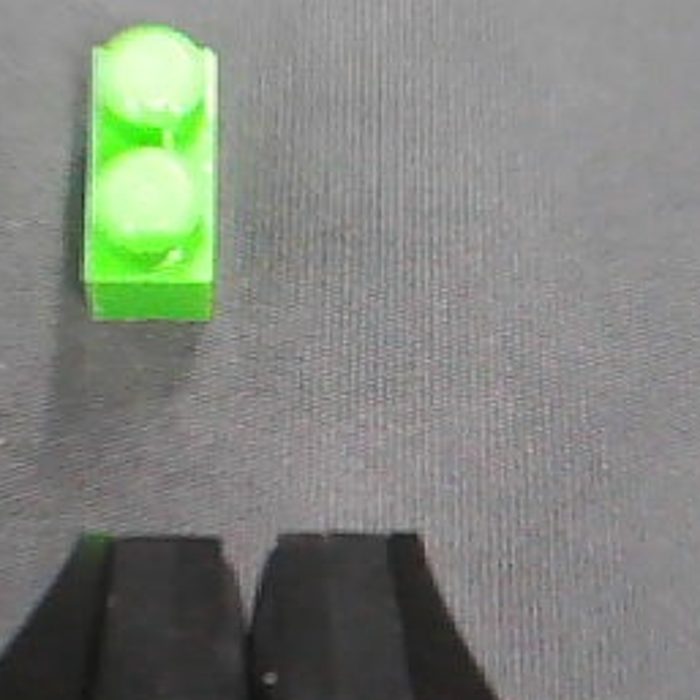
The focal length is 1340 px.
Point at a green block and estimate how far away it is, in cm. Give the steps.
Position in the image: (156, 77)
Opposite edges: (147, 316), (158, 27)
Span in pixels = √((158 - 147)² + (316 - 27)²) = 289 px
Real span ≈ 7.2 cm
Depth = focal length × real span / span in pixels = 1340 × 7.2 / 289 = 33.4 cm
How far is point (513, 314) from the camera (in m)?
0.348
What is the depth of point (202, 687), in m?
0.091
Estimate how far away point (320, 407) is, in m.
0.335
